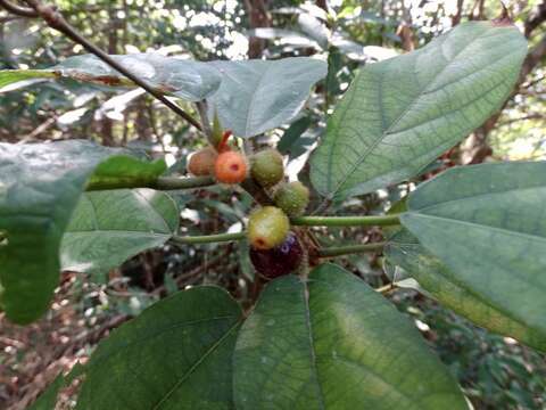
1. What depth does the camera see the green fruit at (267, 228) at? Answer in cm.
Somewhere near 21.5 cm.
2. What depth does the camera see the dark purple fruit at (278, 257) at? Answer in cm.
Somewhere near 23.3 cm.
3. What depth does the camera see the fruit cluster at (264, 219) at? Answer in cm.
Somewhere near 21.7 cm.
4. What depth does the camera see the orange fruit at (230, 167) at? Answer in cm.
Somewhere near 20.8 cm.
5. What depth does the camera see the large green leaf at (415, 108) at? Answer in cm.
Somewhere near 23.8 cm.
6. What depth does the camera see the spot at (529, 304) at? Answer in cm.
Somewhere near 17.8 cm.
